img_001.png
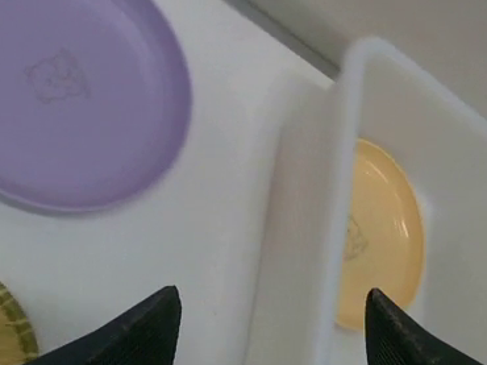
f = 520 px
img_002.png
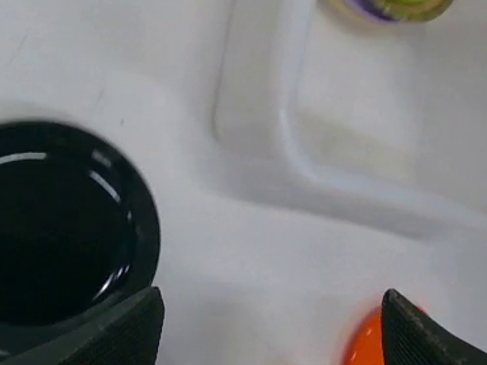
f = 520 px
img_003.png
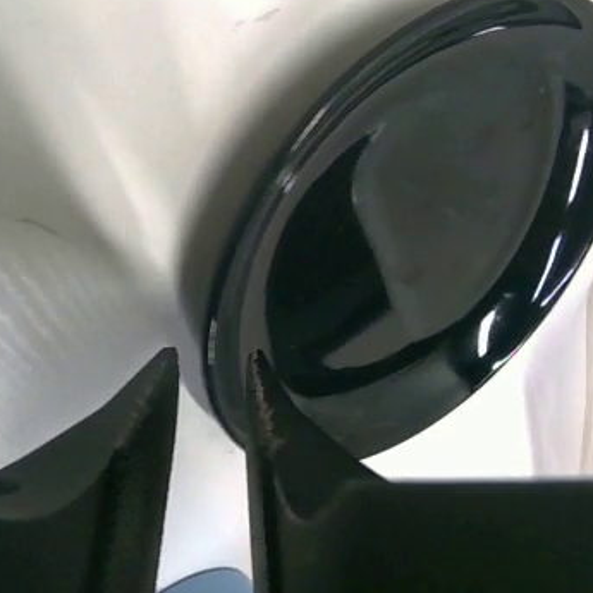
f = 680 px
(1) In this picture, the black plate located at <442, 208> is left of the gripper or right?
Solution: Right.
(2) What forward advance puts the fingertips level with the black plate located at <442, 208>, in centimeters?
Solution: 5.4 centimetres ahead.
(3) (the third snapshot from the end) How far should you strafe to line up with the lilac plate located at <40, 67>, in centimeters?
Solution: 17.6 centimetres to the left or so.
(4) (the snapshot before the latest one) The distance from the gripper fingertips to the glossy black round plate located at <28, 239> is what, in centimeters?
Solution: approx 23.3 centimetres
